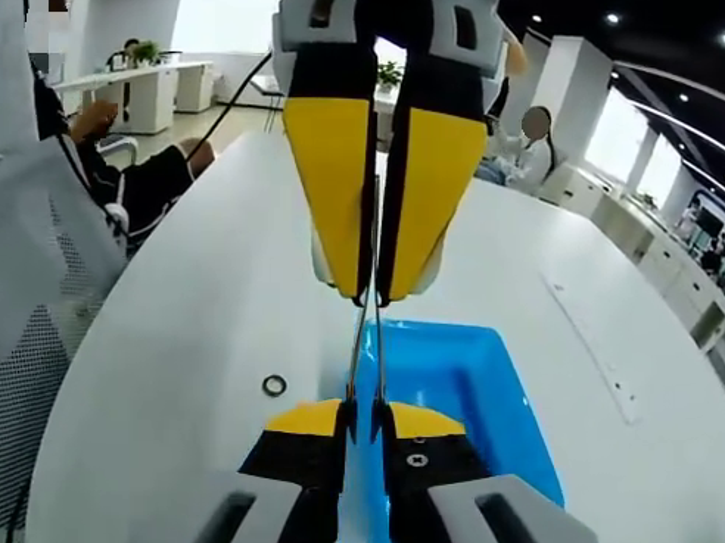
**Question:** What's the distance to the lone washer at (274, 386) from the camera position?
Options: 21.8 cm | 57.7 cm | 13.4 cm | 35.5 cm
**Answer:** 21.8 cm

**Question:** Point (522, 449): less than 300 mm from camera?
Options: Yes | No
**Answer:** Yes

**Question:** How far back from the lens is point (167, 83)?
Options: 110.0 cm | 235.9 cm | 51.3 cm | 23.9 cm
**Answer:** 235.9 cm

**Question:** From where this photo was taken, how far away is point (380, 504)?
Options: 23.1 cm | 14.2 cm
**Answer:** 14.2 cm

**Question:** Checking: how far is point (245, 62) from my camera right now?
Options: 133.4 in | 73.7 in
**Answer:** 133.4 in

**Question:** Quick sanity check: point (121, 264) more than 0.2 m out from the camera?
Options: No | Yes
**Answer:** Yes

